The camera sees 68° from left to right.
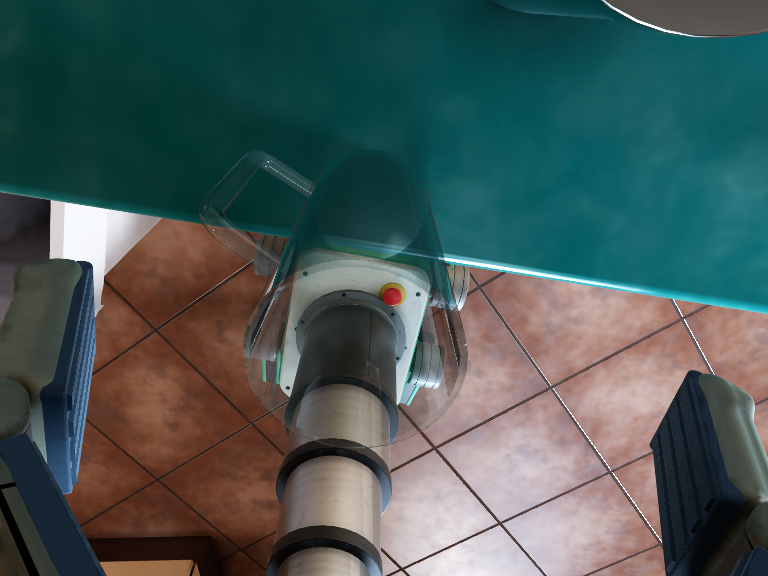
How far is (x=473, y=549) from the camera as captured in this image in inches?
72.54

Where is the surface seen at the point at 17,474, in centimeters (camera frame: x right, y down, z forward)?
(-4.4, 2.2, 6.8)

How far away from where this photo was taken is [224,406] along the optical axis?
158.9cm

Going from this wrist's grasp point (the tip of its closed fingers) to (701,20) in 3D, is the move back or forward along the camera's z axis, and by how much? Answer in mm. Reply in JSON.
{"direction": "forward", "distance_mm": 29}

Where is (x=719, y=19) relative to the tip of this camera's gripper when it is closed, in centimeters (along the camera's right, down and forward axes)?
(8.9, -8.9, 2.9)

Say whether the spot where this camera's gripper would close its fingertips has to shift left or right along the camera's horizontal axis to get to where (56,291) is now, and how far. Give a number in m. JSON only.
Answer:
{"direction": "left", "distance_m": 0.061}

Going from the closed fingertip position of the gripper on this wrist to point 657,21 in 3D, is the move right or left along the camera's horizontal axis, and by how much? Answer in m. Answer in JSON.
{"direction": "right", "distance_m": 0.072}

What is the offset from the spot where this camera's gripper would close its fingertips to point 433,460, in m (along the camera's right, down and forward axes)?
(0.144, 0.492, 1.547)

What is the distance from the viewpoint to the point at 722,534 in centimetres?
9.3

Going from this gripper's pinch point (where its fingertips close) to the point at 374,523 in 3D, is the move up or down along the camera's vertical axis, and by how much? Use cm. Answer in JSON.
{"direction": "down", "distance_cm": 24.2}

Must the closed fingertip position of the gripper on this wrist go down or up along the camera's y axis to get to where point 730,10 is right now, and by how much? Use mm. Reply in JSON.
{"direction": "up", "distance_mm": 91}

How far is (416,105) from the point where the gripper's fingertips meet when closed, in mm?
275

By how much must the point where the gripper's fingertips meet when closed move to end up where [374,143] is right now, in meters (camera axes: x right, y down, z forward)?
(-0.008, -0.112, 0.251)

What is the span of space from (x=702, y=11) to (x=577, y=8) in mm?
62

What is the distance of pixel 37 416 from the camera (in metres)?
0.083

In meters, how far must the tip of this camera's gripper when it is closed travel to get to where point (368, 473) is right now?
0.583

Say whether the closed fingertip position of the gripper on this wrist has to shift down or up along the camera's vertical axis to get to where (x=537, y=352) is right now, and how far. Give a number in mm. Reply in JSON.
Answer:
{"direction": "down", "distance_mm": 155}

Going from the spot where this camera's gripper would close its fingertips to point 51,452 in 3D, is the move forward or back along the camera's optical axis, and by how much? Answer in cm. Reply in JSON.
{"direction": "back", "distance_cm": 3.9}
